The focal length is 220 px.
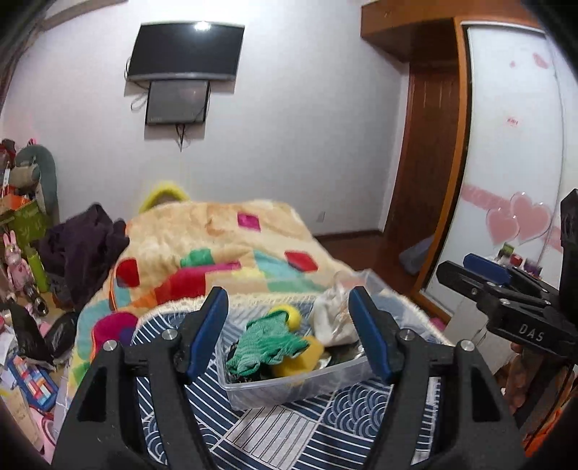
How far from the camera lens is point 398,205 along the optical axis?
6.932 feet

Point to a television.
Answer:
[186, 51]

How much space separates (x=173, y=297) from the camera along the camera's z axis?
41.9 centimetres

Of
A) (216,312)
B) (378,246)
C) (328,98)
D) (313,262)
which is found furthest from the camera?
(378,246)

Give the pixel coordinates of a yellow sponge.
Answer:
(302,358)

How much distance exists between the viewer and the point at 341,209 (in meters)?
2.056

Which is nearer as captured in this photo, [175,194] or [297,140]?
[175,194]

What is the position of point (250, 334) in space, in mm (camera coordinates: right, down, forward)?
(-39, 101, 206)

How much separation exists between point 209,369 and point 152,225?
23.74 inches

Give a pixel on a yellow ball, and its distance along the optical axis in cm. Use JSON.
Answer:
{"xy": [289, 313], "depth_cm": 28.6}

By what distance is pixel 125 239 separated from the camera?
0.558 meters

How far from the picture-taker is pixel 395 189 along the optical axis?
2127 millimetres

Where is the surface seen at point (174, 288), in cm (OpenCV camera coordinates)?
(-24.9, 11.8, 42.4)

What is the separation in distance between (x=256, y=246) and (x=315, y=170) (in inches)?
50.80

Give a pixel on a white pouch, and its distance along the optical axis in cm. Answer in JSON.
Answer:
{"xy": [332, 315], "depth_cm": 25.4}

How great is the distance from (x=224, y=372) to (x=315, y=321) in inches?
5.35

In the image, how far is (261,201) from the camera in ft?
3.078

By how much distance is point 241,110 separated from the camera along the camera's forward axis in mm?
1310

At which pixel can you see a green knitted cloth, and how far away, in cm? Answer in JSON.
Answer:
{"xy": [266, 344], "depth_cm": 18.9}

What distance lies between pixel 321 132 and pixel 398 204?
111.3 centimetres

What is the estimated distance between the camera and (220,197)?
1.508 m

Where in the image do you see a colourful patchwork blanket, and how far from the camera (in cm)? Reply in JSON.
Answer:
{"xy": [217, 239], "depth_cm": 65.2}

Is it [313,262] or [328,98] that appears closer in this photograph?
[313,262]
